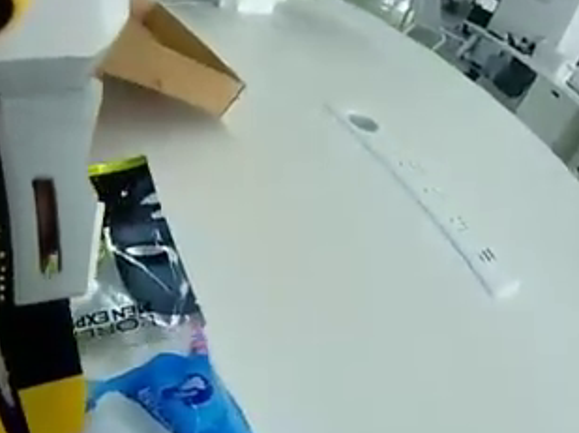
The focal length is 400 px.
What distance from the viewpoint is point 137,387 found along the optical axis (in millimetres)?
128

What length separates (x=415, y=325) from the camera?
0.858 ft

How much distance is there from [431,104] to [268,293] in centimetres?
51.5

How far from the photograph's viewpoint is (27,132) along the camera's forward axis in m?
0.085

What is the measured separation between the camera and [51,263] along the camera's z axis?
9.0 centimetres

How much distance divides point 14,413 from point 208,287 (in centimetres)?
15.5

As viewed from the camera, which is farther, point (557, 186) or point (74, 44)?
point (557, 186)

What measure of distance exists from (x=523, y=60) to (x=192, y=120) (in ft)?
10.638

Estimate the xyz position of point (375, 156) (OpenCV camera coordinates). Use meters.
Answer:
(0.093, -0.066, 0.417)

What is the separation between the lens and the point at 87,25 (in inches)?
2.86

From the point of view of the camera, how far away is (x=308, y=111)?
1.472 ft

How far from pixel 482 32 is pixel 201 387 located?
3617 mm

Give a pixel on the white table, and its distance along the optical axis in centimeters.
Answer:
[388,347], 24.1 centimeters

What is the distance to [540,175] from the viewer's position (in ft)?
1.961

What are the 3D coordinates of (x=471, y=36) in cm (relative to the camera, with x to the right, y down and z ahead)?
(166.8, -171.2, 308.4)

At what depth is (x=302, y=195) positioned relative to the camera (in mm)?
327

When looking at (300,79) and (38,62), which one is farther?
(300,79)

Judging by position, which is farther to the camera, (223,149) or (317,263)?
(223,149)

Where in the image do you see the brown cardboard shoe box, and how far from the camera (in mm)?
[171, 57], 286 mm
